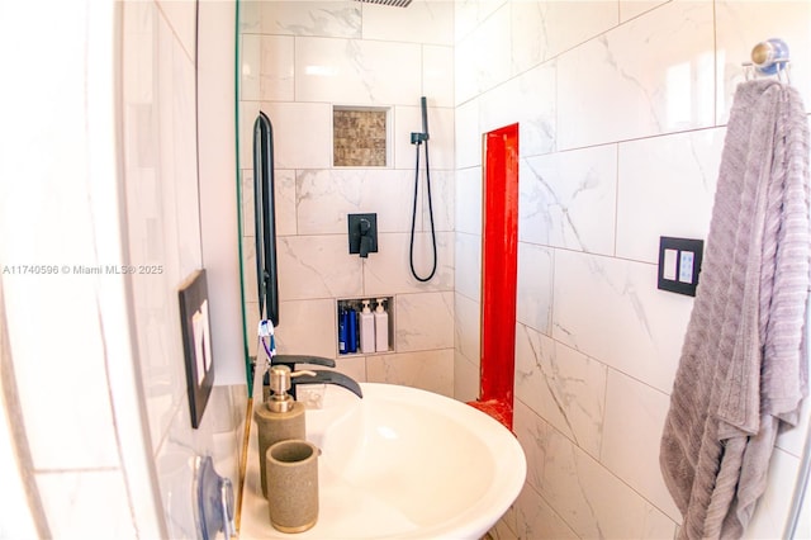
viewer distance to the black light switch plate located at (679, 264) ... 117.4 cm
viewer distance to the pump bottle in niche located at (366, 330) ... 220.7 cm
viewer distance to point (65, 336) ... 51.8 cm
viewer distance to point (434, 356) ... 232.4 cm
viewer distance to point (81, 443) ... 53.0 cm
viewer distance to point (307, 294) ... 215.4 cm
